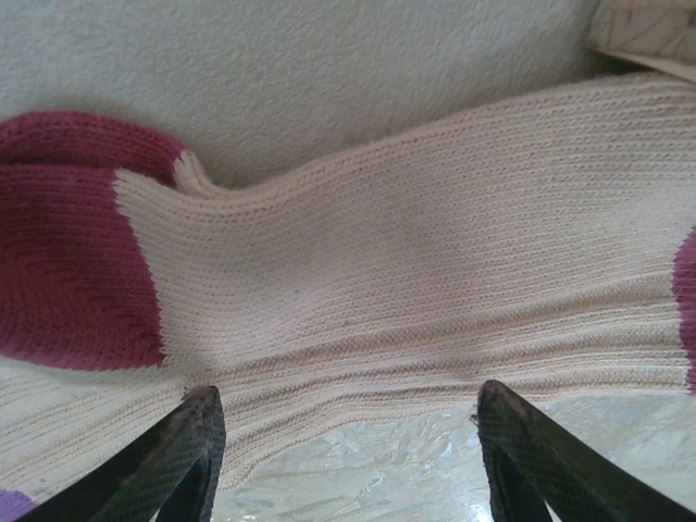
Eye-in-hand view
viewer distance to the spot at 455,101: 83 mm
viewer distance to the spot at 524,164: 79 mm
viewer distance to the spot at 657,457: 155 mm
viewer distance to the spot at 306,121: 82 mm
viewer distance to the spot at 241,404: 102 mm
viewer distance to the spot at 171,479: 70 mm
